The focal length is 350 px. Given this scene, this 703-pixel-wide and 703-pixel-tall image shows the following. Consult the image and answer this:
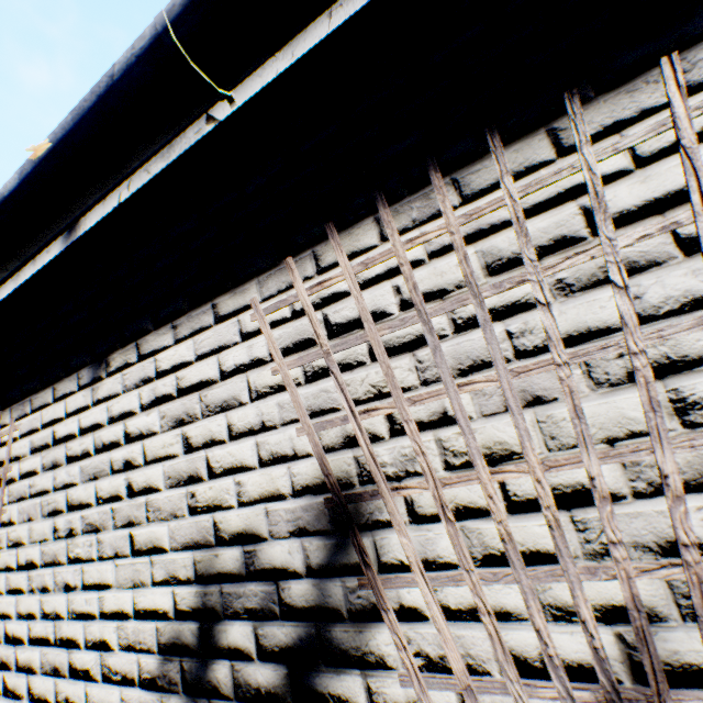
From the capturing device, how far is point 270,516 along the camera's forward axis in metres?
1.18

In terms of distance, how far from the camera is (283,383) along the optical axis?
123cm

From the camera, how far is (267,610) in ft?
3.75

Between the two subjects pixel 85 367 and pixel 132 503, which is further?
pixel 85 367

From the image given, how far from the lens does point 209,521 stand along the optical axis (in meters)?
1.31

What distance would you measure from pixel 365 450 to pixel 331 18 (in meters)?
1.38

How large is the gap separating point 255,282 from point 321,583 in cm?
105

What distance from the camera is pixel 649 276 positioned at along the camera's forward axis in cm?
79

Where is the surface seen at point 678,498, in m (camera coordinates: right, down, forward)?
(0.65, 0.29, 0.70)

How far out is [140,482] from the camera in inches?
59.9

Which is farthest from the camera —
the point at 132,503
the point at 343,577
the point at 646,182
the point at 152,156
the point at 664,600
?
the point at 132,503

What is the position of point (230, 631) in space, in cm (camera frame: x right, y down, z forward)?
(-41, 95, 120)

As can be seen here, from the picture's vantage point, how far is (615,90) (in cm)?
87

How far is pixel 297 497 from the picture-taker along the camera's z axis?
1146 millimetres

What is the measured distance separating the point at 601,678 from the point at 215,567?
1.14 metres

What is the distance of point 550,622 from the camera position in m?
0.79

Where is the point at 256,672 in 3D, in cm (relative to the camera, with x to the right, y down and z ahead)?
(-31, 103, 113)

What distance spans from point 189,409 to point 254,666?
0.91 m

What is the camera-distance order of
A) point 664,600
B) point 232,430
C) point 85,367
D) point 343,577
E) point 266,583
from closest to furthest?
point 664,600
point 343,577
point 266,583
point 232,430
point 85,367

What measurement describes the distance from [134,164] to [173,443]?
1.14 meters

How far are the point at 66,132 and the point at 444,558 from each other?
193 cm

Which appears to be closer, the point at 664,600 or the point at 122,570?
the point at 664,600

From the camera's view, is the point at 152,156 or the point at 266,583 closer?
the point at 266,583
